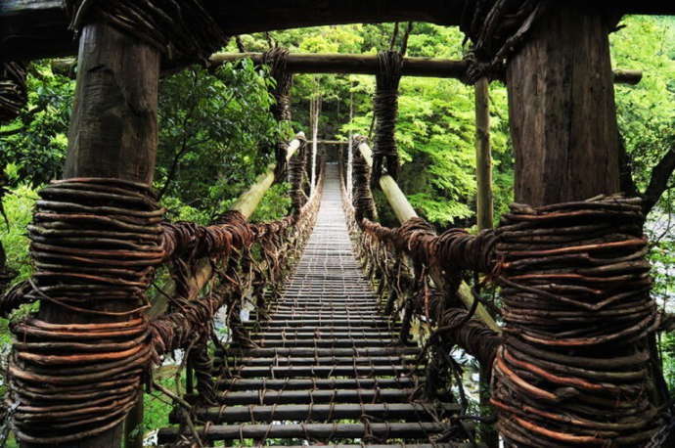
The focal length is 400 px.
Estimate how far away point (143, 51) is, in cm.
173.3
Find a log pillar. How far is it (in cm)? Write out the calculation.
Position in the image: (563, 109)
Opposite edges: (562, 201), (565, 7)
Size in pixels = √((565 − 562)² + (201 − 7)²) = 194 px
Real size ≈ 75.0 cm
Distance = focal length × real size ÷ size in pixels = 400 × 75.0 ÷ 194 = 154.6 cm
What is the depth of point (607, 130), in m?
1.55
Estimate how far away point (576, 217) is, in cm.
146.3
